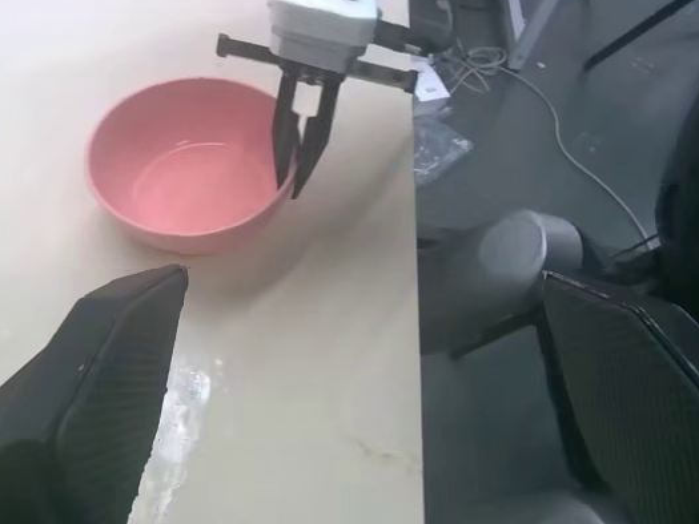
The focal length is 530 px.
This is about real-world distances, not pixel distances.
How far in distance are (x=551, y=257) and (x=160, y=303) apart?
40.2cm

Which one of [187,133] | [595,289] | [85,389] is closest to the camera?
[85,389]

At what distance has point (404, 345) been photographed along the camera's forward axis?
1.111 ft

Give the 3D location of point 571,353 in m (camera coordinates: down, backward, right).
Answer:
(0.016, -0.092, 0.038)

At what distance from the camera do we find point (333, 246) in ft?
1.205

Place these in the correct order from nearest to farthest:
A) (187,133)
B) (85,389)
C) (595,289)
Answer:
(85,389)
(595,289)
(187,133)

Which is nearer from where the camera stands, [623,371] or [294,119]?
[623,371]

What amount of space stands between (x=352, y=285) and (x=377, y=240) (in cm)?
4.3

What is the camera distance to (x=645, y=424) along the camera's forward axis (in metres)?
0.071

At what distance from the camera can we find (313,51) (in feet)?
0.856

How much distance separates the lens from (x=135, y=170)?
1.152 ft

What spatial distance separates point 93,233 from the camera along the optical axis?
0.348 meters

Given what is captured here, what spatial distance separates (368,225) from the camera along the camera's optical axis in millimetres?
382

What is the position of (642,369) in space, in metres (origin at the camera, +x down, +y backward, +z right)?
(0.015, -0.073, 0.040)

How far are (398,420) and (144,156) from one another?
24.5cm

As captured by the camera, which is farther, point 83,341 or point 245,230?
point 245,230

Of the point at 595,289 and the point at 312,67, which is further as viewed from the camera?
the point at 312,67

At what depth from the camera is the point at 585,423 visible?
84mm

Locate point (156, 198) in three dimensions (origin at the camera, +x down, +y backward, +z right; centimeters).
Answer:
(-4.3, -35.0, -13.2)

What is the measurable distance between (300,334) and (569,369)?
250mm

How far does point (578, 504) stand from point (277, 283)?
9.53 inches

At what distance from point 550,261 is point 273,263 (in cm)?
23.1

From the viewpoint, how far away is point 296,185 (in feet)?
1.130
